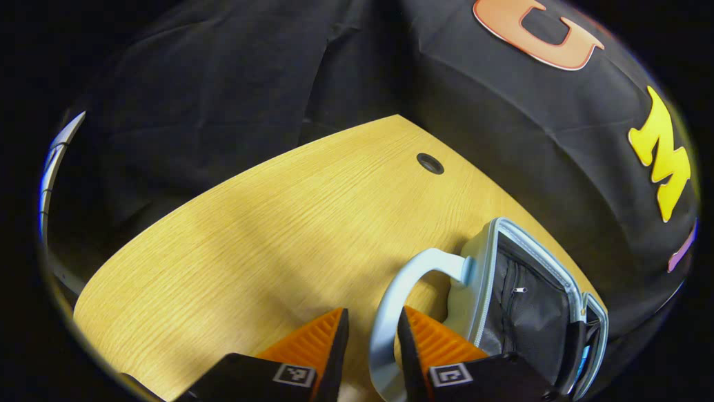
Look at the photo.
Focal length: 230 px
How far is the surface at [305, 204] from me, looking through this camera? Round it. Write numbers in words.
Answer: Twenty centimetres
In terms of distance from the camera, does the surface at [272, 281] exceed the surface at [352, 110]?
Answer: No
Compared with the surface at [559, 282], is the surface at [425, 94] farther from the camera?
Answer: Yes
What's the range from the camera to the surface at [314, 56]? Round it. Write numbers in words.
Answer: Forty centimetres
